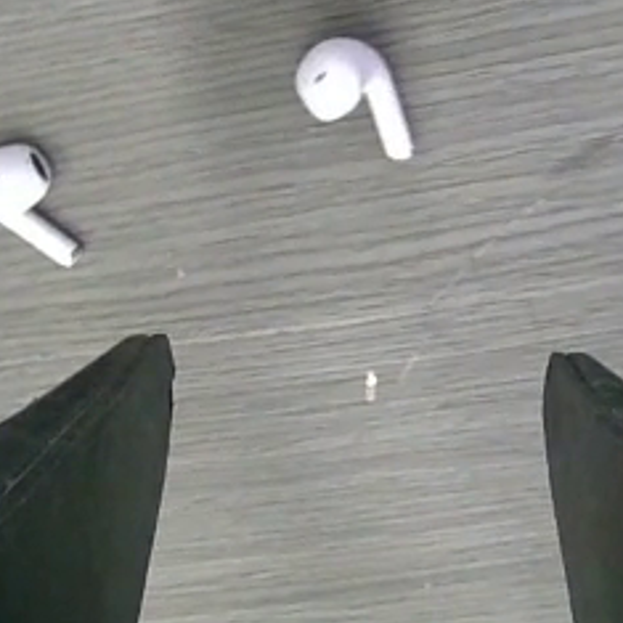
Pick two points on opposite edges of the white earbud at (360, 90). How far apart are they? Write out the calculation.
Actual size ~ 2.5 cm
Edges: (302, 59), (405, 114)
Apparent size = sqrt((405 - 302)**2 + (114 - 59)**2) = 117 px
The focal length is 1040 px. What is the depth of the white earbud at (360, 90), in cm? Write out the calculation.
Depth = focal length * actual size / apparent size = 1040 * 2.5 / 117 = 22.2 cm
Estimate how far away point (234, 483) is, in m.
0.270
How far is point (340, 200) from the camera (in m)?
0.236
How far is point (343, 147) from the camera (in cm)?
23.0
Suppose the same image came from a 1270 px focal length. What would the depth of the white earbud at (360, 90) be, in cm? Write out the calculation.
Depth = focal length * actual size / apparent size = 1270 * 2.5 / 117 = 27.1 cm
